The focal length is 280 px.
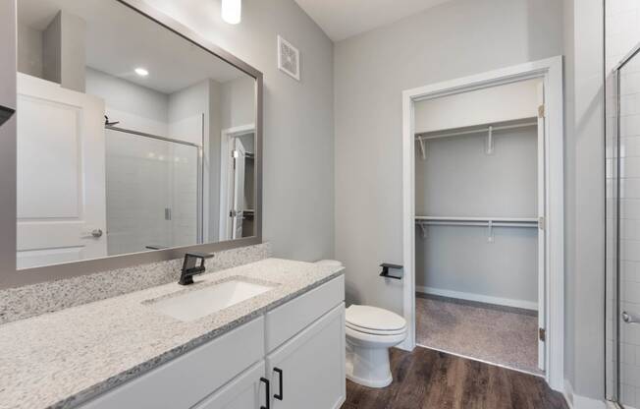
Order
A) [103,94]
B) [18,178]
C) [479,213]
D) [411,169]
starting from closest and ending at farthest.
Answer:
[18,178]
[103,94]
[411,169]
[479,213]

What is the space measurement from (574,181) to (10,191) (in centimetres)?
243

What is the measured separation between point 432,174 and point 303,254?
2040mm

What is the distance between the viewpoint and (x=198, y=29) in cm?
138

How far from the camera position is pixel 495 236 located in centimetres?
299

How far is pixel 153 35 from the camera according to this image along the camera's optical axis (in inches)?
47.4

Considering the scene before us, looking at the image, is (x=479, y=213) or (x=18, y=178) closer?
(x=18, y=178)

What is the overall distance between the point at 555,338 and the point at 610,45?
1649 mm

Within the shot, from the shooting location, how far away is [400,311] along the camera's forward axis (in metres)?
2.23

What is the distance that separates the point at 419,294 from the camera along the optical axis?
133 inches

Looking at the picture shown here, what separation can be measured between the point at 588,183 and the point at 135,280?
2.22m

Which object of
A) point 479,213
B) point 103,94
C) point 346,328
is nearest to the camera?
point 103,94

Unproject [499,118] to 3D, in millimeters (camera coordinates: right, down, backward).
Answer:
(1742, -835, -2695)

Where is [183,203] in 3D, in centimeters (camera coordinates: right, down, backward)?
(-67, -1, -135)

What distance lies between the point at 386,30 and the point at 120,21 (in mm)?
1946

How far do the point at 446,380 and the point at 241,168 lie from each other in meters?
1.87

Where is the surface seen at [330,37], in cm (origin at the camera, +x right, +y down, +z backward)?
(9, -150, -249)

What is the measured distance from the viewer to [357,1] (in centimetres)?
204

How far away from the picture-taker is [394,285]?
2.26 metres

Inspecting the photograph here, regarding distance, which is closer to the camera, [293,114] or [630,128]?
[630,128]

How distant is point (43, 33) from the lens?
0.90 meters

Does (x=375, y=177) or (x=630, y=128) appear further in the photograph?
(x=375, y=177)

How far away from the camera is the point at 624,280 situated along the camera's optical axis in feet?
4.52
